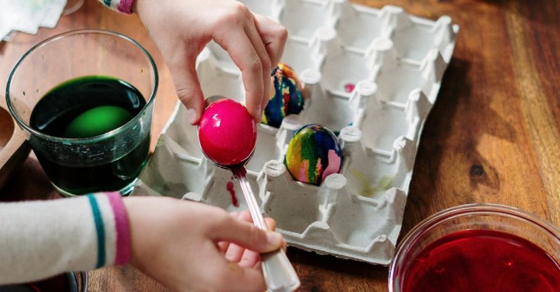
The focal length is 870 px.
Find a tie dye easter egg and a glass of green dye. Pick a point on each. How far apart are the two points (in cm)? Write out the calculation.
Tie dye easter egg: pixel (283, 96), depth ≈ 69.9 cm
Glass of green dye: pixel (86, 108), depth ≈ 68.2 cm
Difference across the image ≈ 15.5 cm
Depth difference = 69.9 - 68.2 = 1.7 cm
Straight-line distance = √(difference across the image² + depth difference²) = √(15.5² + 1.7²) = 15.6 cm
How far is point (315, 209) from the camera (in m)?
0.673
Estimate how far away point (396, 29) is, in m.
0.794
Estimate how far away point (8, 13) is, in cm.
79.2
